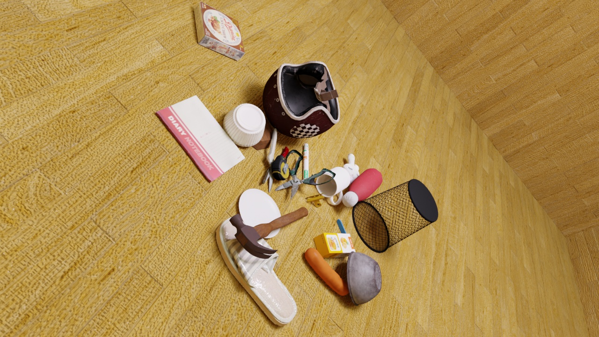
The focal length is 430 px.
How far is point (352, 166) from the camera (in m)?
1.448
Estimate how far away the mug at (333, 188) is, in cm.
132.7
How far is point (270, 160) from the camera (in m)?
1.204
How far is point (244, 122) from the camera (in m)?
1.114
